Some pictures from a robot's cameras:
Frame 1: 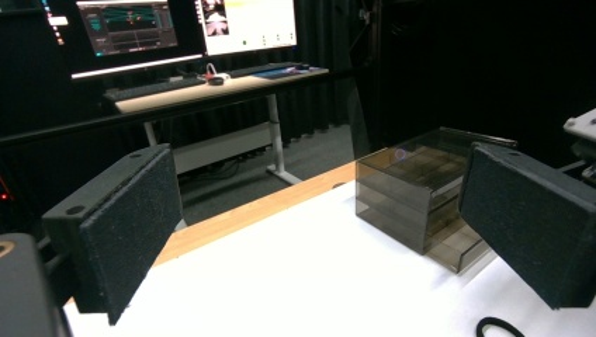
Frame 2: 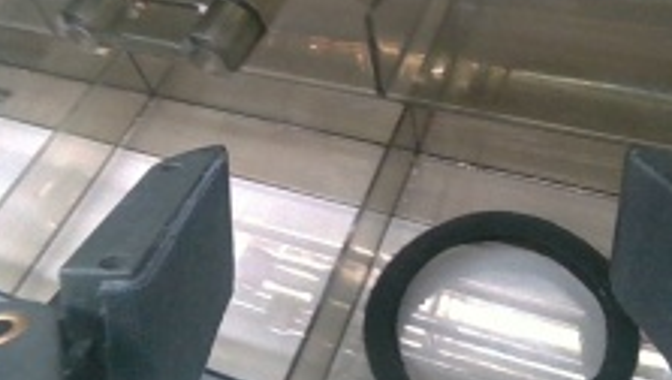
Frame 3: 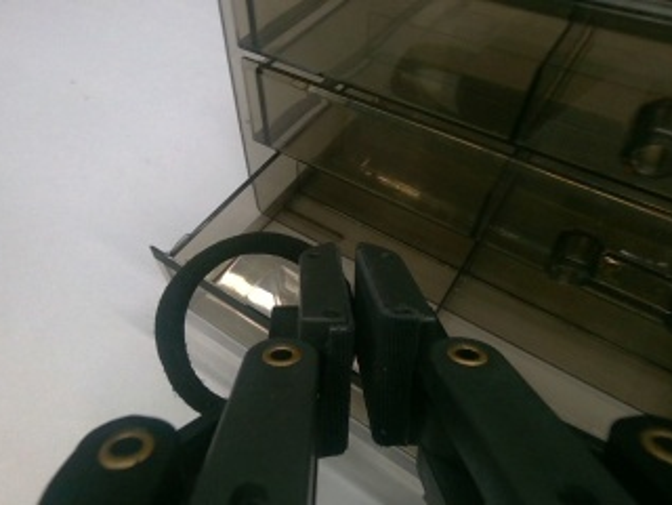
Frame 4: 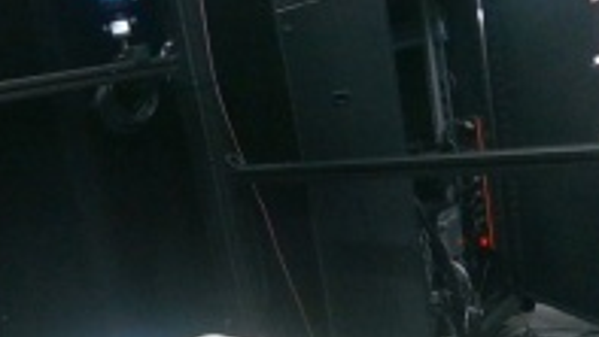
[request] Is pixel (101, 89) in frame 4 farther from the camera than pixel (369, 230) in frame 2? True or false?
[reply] true
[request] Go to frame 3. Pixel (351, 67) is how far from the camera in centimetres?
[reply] 11.3 centimetres
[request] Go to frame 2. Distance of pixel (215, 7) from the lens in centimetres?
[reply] 10.6 centimetres
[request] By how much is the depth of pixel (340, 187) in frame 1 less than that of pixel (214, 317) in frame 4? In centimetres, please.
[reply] 92.7 centimetres
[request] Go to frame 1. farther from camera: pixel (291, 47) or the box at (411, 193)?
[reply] pixel (291, 47)
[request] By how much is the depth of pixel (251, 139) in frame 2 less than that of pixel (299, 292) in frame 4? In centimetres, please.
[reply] 151.8 centimetres
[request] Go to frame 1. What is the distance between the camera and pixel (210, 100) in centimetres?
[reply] 115.2 centimetres
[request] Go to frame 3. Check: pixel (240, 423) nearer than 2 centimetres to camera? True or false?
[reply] false
